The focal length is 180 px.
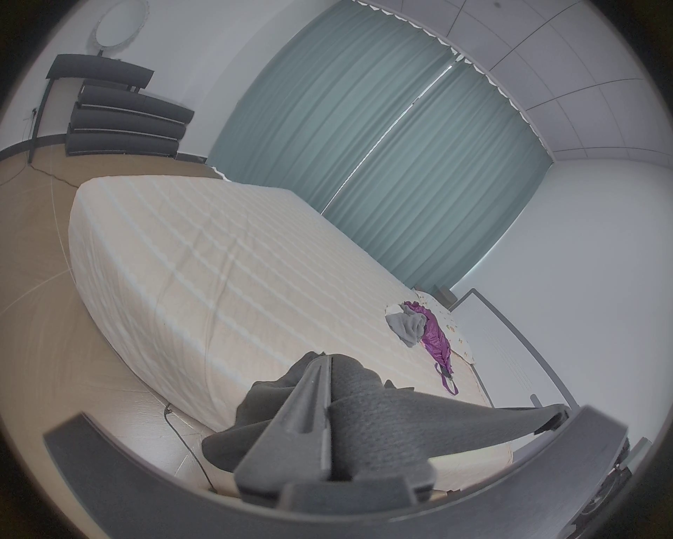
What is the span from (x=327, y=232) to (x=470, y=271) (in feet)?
5.598

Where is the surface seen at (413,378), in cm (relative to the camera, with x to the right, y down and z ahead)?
(26.8, 37.7, 54.3)

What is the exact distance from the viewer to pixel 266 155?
1.683m

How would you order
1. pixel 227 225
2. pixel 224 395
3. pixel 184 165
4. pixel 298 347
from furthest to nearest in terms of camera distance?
pixel 184 165 > pixel 227 225 > pixel 298 347 > pixel 224 395

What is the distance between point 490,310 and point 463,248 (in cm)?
76.8

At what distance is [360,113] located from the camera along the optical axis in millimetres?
1422

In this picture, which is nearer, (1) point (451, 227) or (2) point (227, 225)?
(2) point (227, 225)

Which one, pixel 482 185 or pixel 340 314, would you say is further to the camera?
pixel 482 185

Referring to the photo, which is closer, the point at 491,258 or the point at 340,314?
the point at 340,314

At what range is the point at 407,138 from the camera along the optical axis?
1450 millimetres

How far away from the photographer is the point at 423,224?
1.724 meters

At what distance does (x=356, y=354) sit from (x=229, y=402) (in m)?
0.331

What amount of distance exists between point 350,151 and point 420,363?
1.796 metres

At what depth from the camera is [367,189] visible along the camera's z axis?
168.8cm

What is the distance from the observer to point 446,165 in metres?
1.479

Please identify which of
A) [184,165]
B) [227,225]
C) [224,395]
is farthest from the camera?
[184,165]

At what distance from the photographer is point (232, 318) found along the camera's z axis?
31.0cm

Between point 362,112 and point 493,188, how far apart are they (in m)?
1.574

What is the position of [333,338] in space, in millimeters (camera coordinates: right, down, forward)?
(-5, 181, 461)

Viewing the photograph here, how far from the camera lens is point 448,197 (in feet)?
5.199

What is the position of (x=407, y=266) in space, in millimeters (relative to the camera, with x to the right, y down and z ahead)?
(785, -32, 1907)

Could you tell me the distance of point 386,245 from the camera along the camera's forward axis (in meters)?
1.857

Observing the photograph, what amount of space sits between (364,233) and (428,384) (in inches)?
59.60
